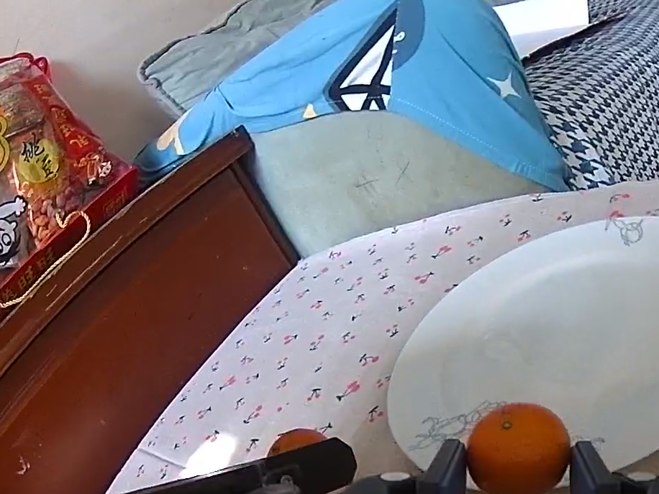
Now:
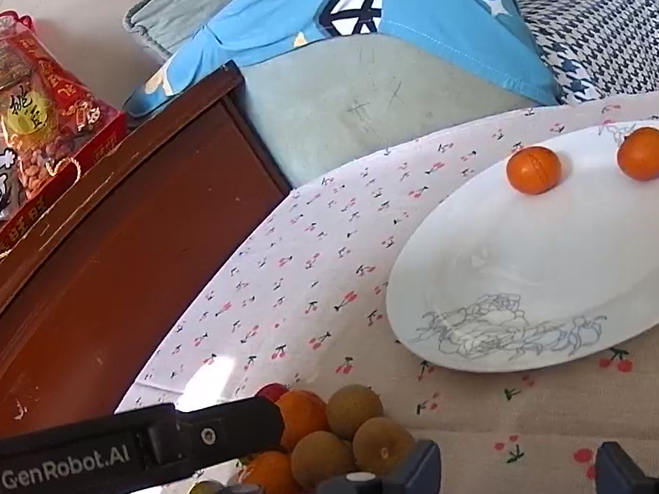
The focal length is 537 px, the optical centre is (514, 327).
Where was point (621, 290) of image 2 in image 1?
[620, 408]
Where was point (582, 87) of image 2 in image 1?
[591, 168]
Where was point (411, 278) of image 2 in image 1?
[415, 373]
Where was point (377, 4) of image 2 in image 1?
[386, 81]
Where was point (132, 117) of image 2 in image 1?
[143, 171]
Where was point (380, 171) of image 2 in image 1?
[387, 250]
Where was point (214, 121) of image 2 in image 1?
[224, 186]
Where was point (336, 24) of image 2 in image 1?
[345, 99]
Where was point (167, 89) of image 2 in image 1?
[178, 148]
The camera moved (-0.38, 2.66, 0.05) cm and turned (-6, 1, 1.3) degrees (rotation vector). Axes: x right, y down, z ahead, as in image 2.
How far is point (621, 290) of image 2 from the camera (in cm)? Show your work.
Same point in image 1: (620, 408)
Lens distortion: small
Without the rotation = (620, 408) rotated by (6, -1, -1.3) degrees = (610, 349)
Disparity in y = 349 − 290 = 59 px
Pixels from centre = 349 − 327 = 22 px
Depth = (focal length × move down − pixels from centre × move ahead) ÷ disparity = (537 × 2.66 − 22 × 0.05) ÷ 59 = (1428.42 − 1.1) ÷ 59 = 1427.32 ÷ 59 = 24.2 cm
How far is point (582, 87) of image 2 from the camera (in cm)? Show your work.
Same point in image 1: (591, 168)
Lens distortion: too large to triangulate
Depth ≈ 48.0 cm
